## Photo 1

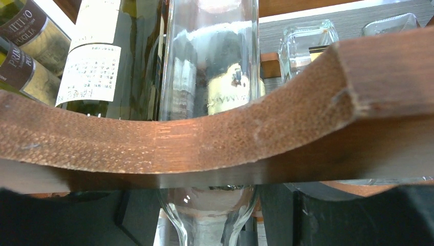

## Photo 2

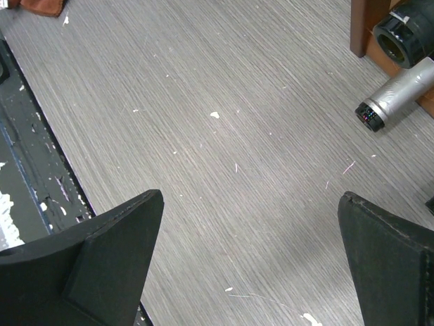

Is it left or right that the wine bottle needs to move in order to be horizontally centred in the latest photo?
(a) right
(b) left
b
